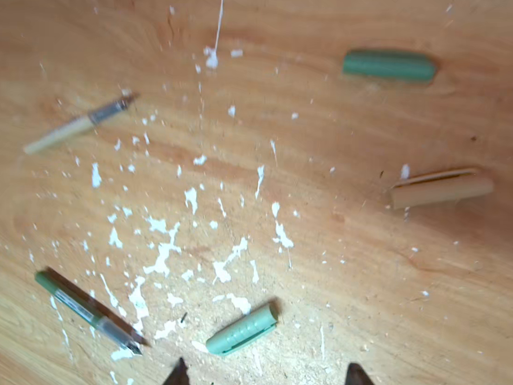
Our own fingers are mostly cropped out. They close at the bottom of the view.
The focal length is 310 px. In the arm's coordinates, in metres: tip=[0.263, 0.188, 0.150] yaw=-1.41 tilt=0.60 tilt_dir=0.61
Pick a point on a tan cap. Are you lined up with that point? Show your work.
Tan cap: at (440, 188)
Spot straight below the gripper: (316, 290)
Gap right in the picture ~ 0.080 m
Gap up in the picture ~ 0.065 m
Picture right, in the arm's axes = (cos(yaw), sin(yaw)) = (cos(-1.41), sin(-1.41)) = (0.160, -0.987)
Picture up, in the arm's axes = (-sin(yaw), cos(yaw)) = (0.987, 0.160)
Move = gap right * picture right + gap up * picture up = 0.080 * (0.160, -0.987) + 0.065 * (0.987, 0.160) = (0.077, -0.069) m
Goal = tip + move = (0.263, 0.188) + (0.077, -0.069) = (0.340, 0.119) m
Distance to move = sqrt(0.077**2 + (-0.069)**2) = 0.103 m
Lined up (within 0.02 m)? 0.103 >= 0.02, so no
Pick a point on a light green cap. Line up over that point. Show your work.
Light green cap: at (241, 331)
Spot straight below the gripper: (316, 290)
Gap right in the picture ~ -0.057 m
Gap up in the picture ~ -0.030 m
Picture right, in the arm's axes = (cos(yaw), sin(yaw)) = (cos(-1.41), sin(-1.41)) = (0.160, -0.987)
Picture up, in the arm's axes = (-sin(yaw), cos(yaw)) = (0.987, 0.160)
Move = gap right * picture right + gap up * picture up = -0.057 * (0.160, -0.987) + (-0.030) * (0.987, 0.160) = (-0.039, 0.051) m
Goal = tip + move = (0.263, 0.188) + (-0.039, 0.051) = (0.224, 0.239) m
Distance to move = sqrt((-0.039)**2 + 0.051**2) = 0.064 m
Lined up to begin with (within 0.02 m)? 0.064 >= 0.02, so no
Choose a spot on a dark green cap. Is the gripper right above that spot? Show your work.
Dark green cap: at (388, 64)
Spot straight below the gripper: (316, 290)
Gap right in the picture ~ 0.052 m
Gap up in the picture ~ 0.145 m
Picture right, in the arm's axes = (cos(yaw), sin(yaw)) = (cos(-1.41), sin(-1.41)) = (0.160, -0.987)
Picture up, in the arm's axes = (-sin(yaw), cos(yaw)) = (0.987, 0.160)
Move = gap right * picture right + gap up * picture up = 0.052 * (0.160, -0.987) + 0.145 * (0.987, 0.160) = (0.151, -0.028) m
Goal = tip + move = (0.263, 0.188) + (0.151, -0.028) = (0.414, 0.160) m
Distance to move = sqrt(0.151**2 + (-0.028)**2) = 0.154 m
Lined up (within 0.02 m)? 0.154 >= 0.02, so no
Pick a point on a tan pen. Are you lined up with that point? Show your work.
Tan pen: at (80, 126)
Spot straight below the gripper: (316, 290)
Gap right in the picture ~ -0.203 m
Gap up in the picture ~ 0.126 m
Picture right, in the arm's axes = (cos(yaw), sin(yaw)) = (cos(-1.41), sin(-1.41)) = (0.160, -0.987)
Picture up, in the arm's axes = (-sin(yaw), cos(yaw)) = (0.987, 0.160)
Move = gap right * picture right + gap up * picture up = -0.203 * (0.160, -0.987) + 0.126 * (0.987, 0.160) = (0.092, 0.221) m
Goal = tip + move = (0.263, 0.188) + (0.092, 0.221) = (0.355, 0.409) m
Distance to move = sqrt(0.092**2 + 0.221**2) = 0.239 m
Lined up (within 0.02 m)? 0.239 >= 0.02, so no
